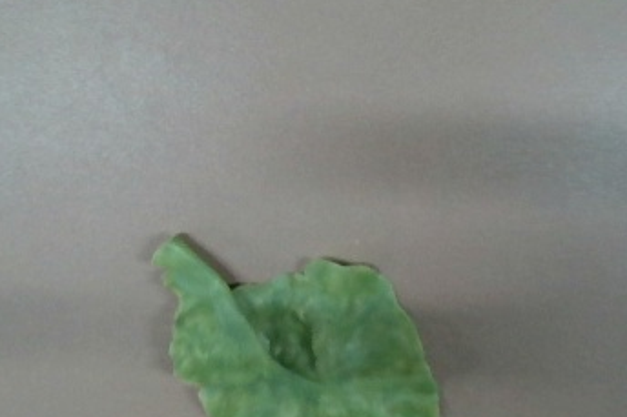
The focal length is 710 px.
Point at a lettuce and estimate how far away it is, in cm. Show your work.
Location: (303, 363)
Endpoints: (204, 408), (388, 282)
Span in pixels = √((388 - 204)² + (408 - 282)²) = 223 px
True span ≈ 10.2 cm
Distance from the camera = focal length × true span / span in pixels = 710 × 10.2 / 223 = 32.5 cm
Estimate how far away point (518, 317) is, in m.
0.328
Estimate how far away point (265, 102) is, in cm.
30.6
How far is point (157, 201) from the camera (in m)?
0.312
